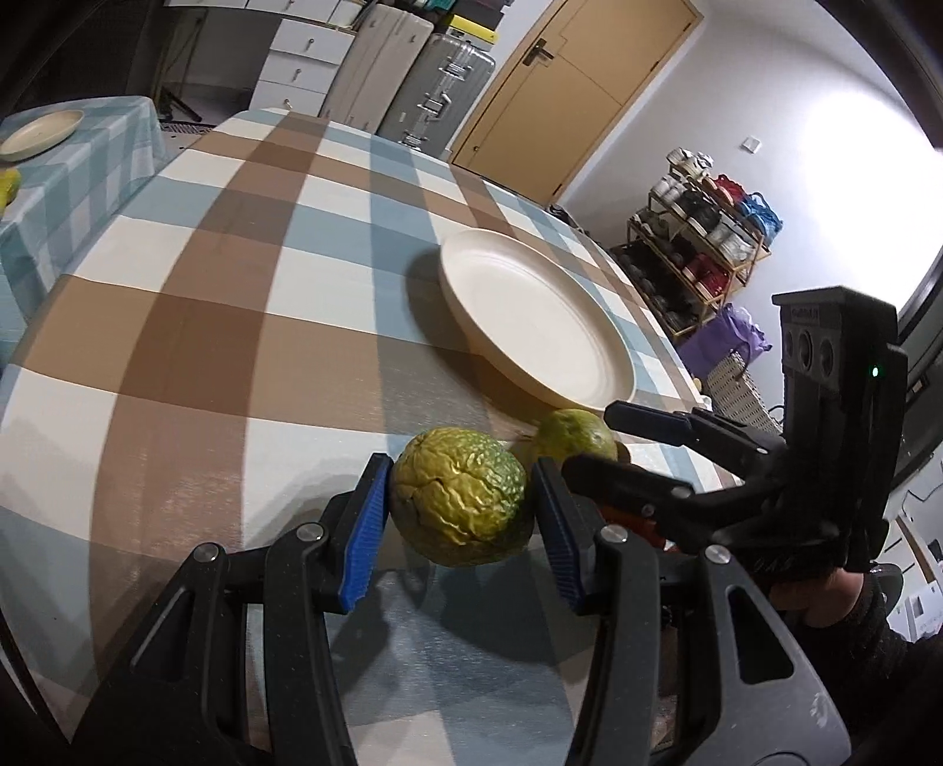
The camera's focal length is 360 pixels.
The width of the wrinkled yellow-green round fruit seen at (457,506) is 4.0 cm.
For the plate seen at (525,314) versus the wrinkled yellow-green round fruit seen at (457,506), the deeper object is the plate.
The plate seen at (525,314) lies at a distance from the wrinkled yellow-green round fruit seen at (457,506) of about 27.3 cm.
